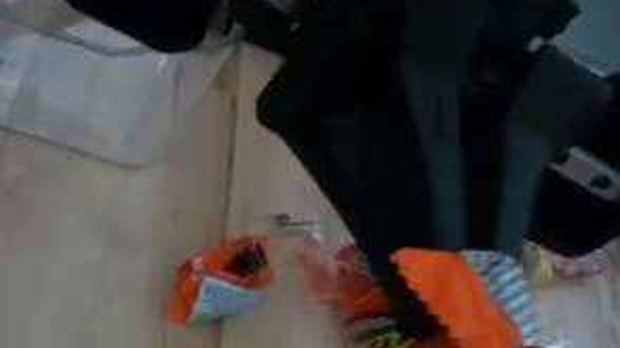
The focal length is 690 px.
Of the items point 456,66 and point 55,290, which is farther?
point 55,290

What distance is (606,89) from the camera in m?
0.178

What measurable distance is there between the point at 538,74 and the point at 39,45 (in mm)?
375

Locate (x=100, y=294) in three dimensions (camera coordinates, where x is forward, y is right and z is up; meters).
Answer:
(0.357, -0.110, -0.063)

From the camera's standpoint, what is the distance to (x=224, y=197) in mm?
443

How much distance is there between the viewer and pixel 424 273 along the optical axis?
0.420 feet

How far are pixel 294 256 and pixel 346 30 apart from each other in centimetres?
28.8

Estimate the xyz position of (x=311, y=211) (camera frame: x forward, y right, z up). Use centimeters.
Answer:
(46.9, 0.1, -2.7)

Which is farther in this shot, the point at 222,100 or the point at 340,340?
the point at 222,100

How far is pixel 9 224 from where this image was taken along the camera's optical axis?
1.183 ft

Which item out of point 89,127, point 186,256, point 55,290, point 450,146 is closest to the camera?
point 450,146

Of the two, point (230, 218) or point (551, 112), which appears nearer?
point (551, 112)

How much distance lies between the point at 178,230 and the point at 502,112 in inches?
10.77

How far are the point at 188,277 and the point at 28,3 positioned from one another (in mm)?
236

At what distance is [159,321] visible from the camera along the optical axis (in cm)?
36.0

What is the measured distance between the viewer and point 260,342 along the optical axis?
380 millimetres

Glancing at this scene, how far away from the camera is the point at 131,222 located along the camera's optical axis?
1.303 ft

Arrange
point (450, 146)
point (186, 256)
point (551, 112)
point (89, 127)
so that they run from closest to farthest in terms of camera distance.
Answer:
1. point (450, 146)
2. point (551, 112)
3. point (186, 256)
4. point (89, 127)

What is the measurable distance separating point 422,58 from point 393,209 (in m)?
0.034

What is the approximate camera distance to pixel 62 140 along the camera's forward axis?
16.34 inches

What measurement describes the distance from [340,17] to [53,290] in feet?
0.816

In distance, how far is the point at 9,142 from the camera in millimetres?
397

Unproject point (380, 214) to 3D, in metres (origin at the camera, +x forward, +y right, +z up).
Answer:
(0.149, 0.015, -0.009)
